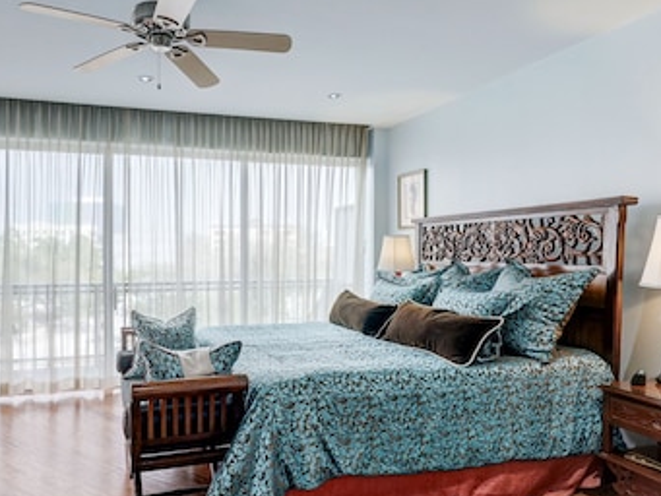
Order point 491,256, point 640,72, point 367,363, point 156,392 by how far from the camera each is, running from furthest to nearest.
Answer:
point 491,256 > point 640,72 > point 367,363 > point 156,392

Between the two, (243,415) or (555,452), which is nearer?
(243,415)

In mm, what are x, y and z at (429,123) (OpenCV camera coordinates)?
(881, -1142, 5422)

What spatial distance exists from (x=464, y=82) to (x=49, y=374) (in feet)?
13.8

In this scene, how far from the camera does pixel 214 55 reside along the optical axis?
3.76m

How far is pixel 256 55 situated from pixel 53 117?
2.17 m

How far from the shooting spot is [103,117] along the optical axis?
495cm

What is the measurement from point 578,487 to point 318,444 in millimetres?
1598

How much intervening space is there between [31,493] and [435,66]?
371 centimetres

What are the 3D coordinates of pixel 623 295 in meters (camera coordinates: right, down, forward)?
(1.68, 0.29, 3.50)

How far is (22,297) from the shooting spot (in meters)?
4.65

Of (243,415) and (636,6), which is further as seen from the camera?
(636,6)

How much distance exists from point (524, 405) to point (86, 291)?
3719 millimetres

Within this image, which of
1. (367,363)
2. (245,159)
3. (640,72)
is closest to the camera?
(367,363)

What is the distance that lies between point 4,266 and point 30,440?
169 centimetres

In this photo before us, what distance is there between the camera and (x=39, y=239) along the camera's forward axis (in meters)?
4.71

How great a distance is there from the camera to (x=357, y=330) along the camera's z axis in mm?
4089

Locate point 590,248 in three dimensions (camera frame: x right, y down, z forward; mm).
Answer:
(1505, 15, 3530)

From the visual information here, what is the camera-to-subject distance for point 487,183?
4.65 meters

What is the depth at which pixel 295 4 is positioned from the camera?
3.05 m

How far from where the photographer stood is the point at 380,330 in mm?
3934

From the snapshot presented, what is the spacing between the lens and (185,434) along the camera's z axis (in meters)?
2.53
